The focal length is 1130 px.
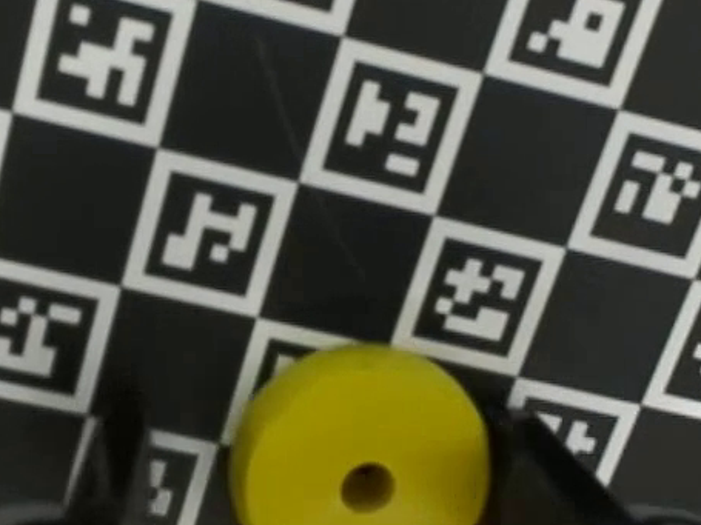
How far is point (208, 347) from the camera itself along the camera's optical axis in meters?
0.161

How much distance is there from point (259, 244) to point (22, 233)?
0.033 metres

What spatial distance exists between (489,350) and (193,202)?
0.162 ft

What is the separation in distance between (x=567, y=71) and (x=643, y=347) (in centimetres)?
4.3

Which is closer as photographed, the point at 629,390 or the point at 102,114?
the point at 102,114

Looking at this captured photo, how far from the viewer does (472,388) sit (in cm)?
17.4

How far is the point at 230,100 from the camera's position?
153mm

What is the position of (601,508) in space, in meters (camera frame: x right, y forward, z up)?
(0.029, 0.140, -0.029)

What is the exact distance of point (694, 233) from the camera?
0.575 feet

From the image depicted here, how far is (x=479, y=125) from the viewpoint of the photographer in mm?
162

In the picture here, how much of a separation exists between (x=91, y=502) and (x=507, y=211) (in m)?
0.072

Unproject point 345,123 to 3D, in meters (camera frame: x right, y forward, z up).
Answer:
(-0.001, 0.158, 0.019)

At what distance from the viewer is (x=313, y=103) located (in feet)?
0.511

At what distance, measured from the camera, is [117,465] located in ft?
0.457

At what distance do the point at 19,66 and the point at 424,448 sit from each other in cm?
7.7

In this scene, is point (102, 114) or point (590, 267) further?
point (590, 267)

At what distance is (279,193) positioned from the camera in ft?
0.518

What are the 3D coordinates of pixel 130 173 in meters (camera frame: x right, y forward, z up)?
(-0.030, 0.152, 0.012)

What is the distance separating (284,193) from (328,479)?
41 mm

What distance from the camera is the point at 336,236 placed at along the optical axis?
162mm

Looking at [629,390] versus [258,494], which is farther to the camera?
[629,390]
